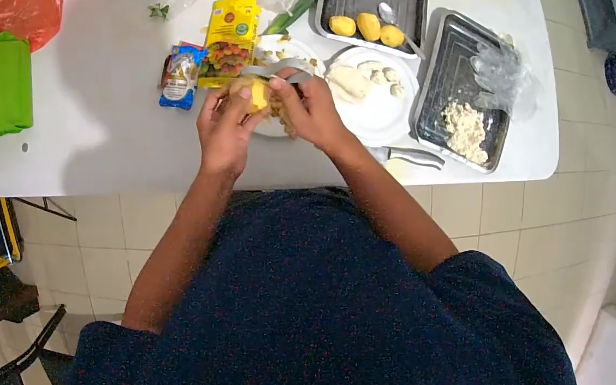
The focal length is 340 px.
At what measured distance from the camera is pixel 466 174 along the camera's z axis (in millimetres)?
740

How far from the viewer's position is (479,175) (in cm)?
74.8

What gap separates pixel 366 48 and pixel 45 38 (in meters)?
0.822

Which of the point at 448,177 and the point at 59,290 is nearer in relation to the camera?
the point at 448,177

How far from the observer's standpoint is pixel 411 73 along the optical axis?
71.2cm

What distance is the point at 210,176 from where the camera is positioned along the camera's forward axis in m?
0.453

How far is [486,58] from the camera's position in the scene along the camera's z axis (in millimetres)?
715

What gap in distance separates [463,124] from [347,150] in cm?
42.5

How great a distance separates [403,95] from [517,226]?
131.4 centimetres

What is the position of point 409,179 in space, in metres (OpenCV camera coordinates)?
(0.232, -0.028, 0.741)

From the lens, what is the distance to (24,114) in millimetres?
629

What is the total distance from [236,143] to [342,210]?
7.05 inches

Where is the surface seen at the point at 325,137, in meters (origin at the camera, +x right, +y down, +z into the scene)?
(0.024, -0.073, 0.446)

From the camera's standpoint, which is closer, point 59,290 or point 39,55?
point 39,55

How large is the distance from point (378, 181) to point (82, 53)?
78.4 centimetres

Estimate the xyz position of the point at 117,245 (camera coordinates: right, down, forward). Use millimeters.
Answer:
(-924, 269, 1445)

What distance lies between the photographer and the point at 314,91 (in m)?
0.430

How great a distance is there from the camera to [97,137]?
0.772 m

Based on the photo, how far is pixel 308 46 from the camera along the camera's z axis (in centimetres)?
68.9

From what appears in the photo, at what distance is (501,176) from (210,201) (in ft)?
2.258
